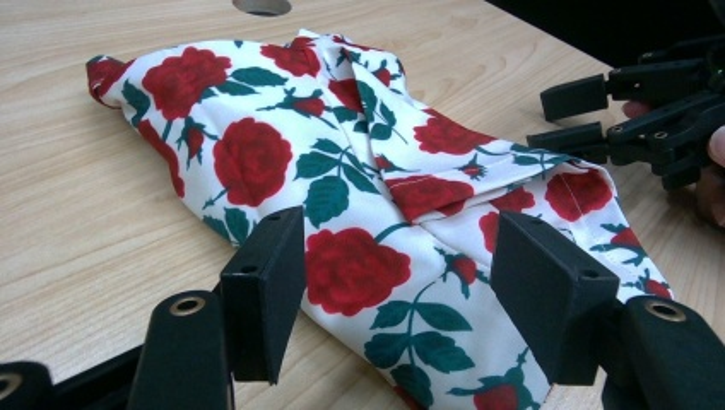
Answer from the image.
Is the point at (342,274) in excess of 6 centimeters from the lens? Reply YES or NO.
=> YES.
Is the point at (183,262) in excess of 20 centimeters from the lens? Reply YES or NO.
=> NO.
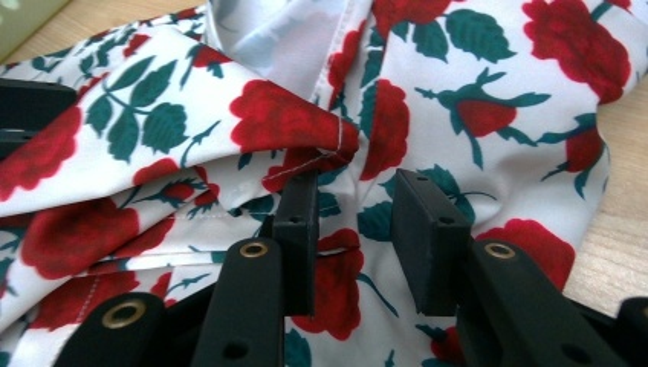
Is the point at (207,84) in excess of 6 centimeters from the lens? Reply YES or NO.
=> YES.
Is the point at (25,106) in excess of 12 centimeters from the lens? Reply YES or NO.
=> YES.
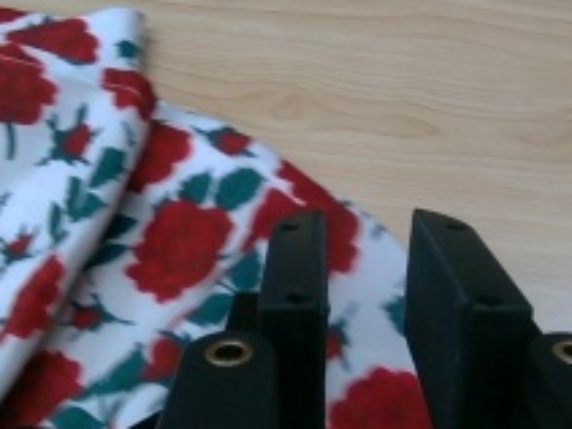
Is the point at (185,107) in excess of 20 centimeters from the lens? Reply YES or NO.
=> YES.
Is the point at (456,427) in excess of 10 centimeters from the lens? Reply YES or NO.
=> NO.
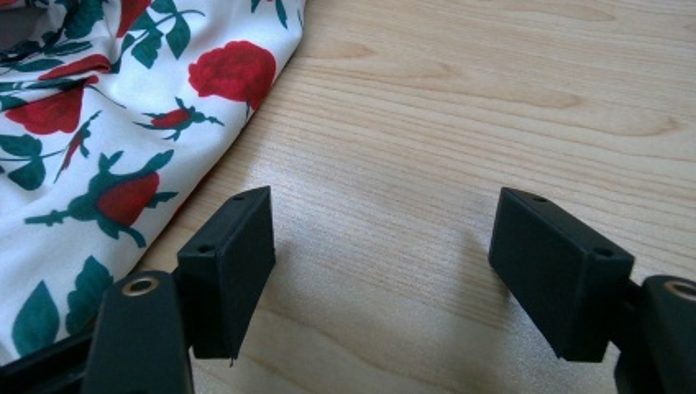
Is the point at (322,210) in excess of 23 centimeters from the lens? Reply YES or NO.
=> NO.
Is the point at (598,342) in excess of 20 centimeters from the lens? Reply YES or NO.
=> NO.
